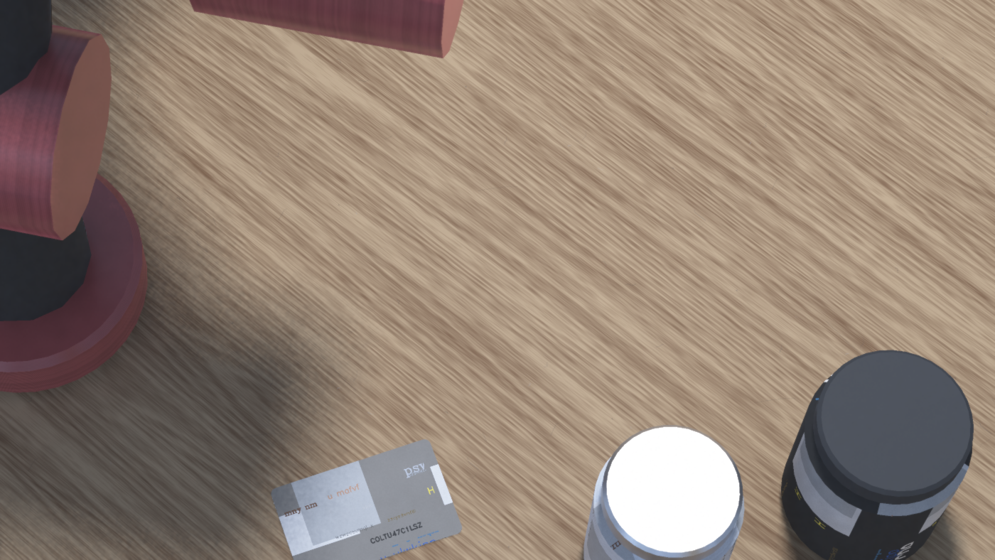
Depth estimate for the card at (x=368, y=507), please.
A. 1.2 m
B. 0.6 m
C. 2.7 m
A. 1.2 m
How far into the scene is the jar at (x=878, y=458), counting from the camera?
A. 0.5 m
B. 2.5 m
C. 5.3 m
D. 1.2 m
D. 1.2 m
For this image, determine the depth of the spot at pixel (x=59, y=92).
A. 1.1 m
B. 2.3 m
C. 5.0 m
A. 1.1 m
distance from camera to the spot at pixel (x=485, y=245)?
A. 0.7 m
B. 2.3 m
C. 1.3 m
C. 1.3 m
